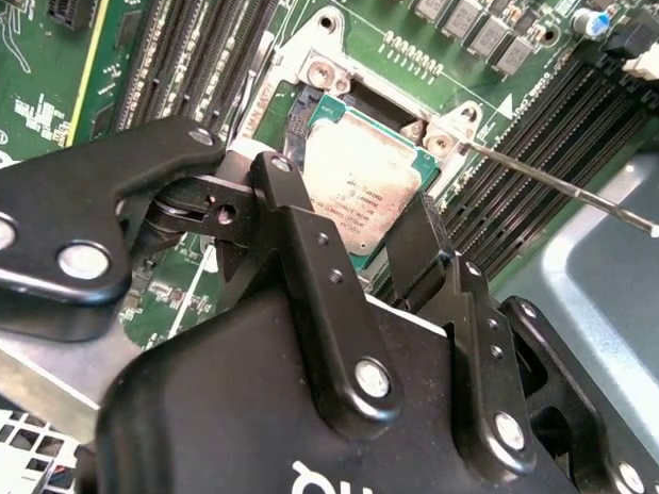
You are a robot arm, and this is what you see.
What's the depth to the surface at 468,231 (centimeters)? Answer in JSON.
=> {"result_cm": 17.0}
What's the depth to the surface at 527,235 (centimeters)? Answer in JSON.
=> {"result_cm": 17.3}
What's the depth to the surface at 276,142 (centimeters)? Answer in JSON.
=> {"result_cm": 15.0}
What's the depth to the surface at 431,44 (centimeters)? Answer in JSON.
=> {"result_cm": 13.3}
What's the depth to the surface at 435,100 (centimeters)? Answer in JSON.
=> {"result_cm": 14.3}
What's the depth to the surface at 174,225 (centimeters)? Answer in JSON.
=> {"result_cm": 10.5}
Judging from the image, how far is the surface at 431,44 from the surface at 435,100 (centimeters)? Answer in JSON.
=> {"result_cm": 1.8}
